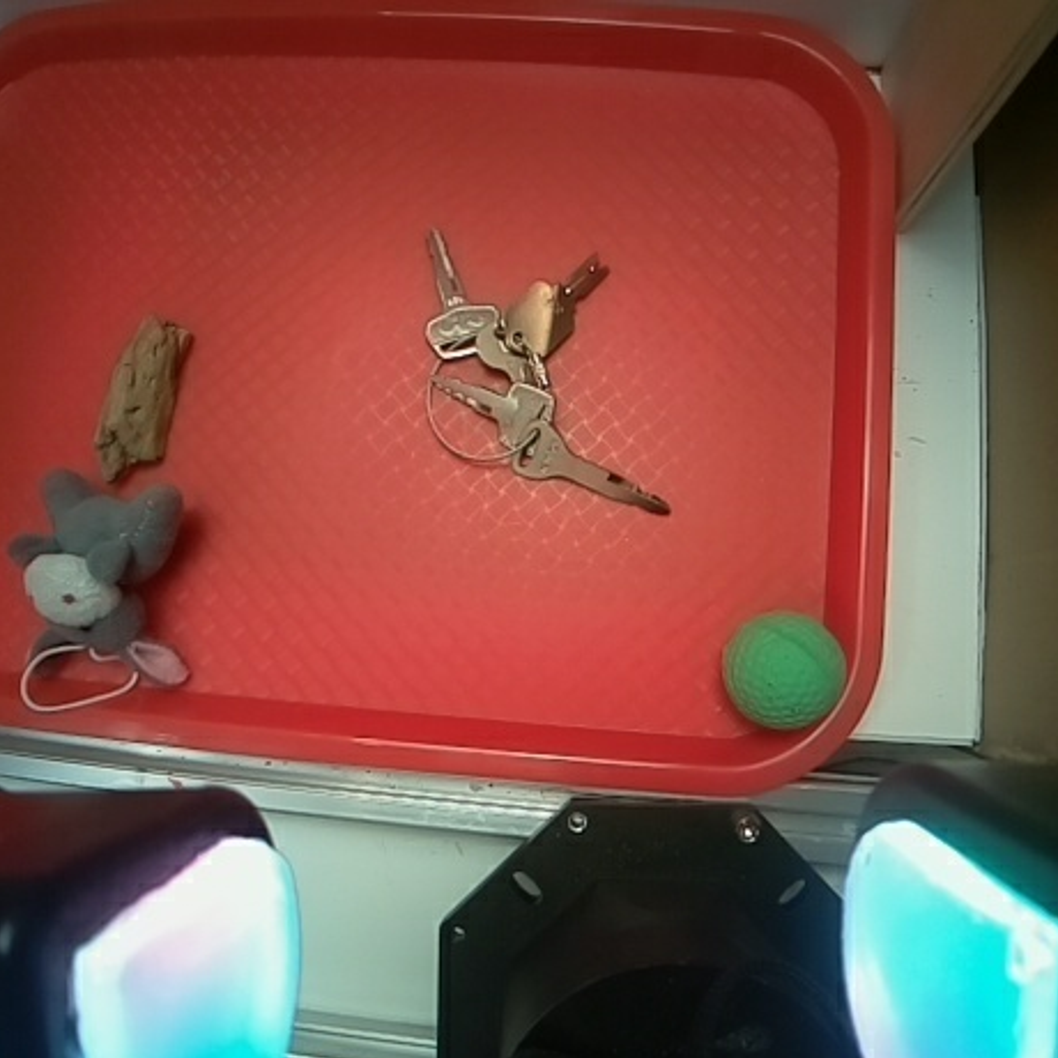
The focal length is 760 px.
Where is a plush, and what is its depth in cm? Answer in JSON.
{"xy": [95, 583], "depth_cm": 26.3}
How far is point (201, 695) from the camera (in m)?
0.286
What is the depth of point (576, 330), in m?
0.300
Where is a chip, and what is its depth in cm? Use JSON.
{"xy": [141, 399], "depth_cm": 29.3}
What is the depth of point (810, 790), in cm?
28.5
